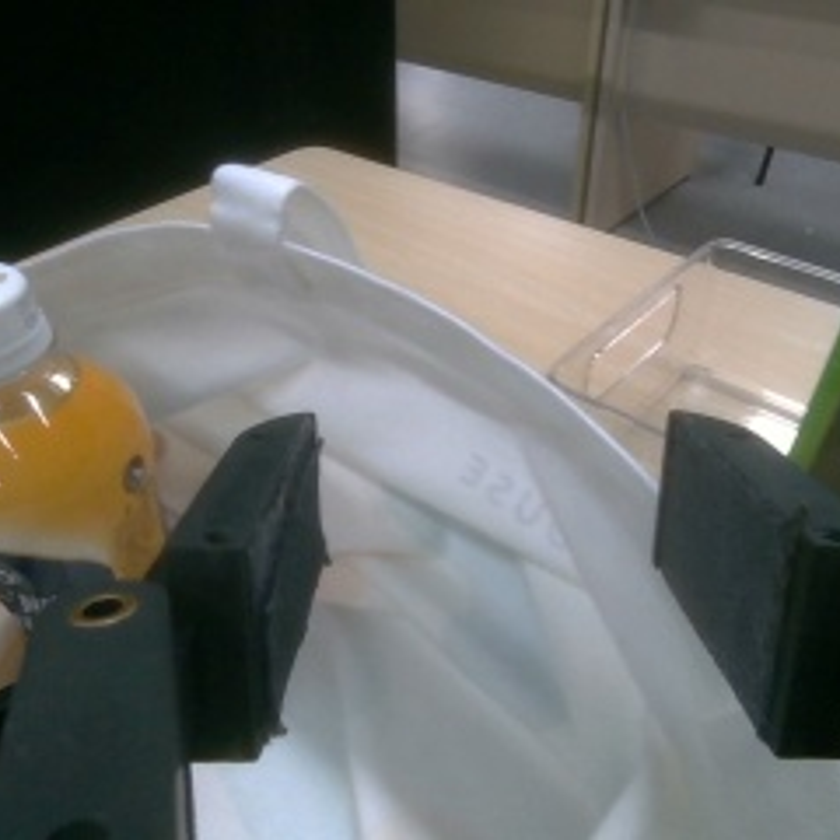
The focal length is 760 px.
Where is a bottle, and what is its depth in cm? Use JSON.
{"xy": [19, 442], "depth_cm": 18.3}
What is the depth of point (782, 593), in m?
0.072
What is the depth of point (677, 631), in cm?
14.4
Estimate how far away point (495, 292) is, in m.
0.489
